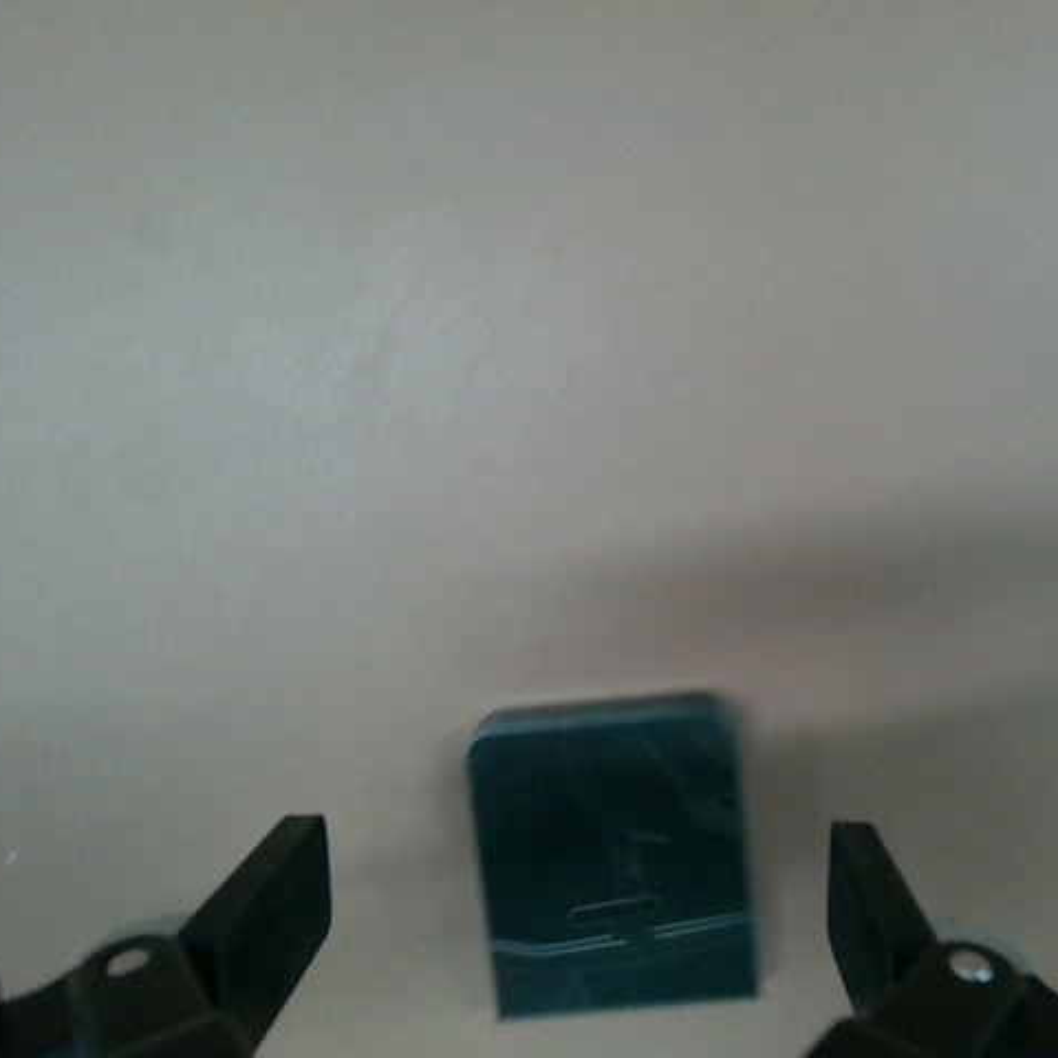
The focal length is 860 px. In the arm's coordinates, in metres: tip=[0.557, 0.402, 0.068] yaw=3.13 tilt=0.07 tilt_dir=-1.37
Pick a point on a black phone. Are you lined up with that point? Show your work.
Black phone: at (616, 851)
Spot straight below the gripper: (602, 751)
Error right in the picture ≈ 0.003 m
Error up in the picture ≈ -0.027 m
Picture right, in the arm's axes = (cos(yaw), sin(yaw)) = (cos(3.13), sin(3.13)) = (-1.000, 0.012)
Picture up, in the arm's axes = (-sin(yaw), cos(yaw)) = (-0.012, -1.000)
Move = error right × picture right + error up × picture up = 0.003 × (-1.000, 0.012) + (-0.027) × (-0.012, -1.000) = (-0.003, 0.027) m
Goal = tip + move = (0.557, 0.402) + (-0.003, 0.027) = (0.554, 0.429) m
Length of the move = √((-0.003)² + 0.027²) = 0.027 m
Lined up (within 0.02 m)? 0.027 ≥ 0.02, so no
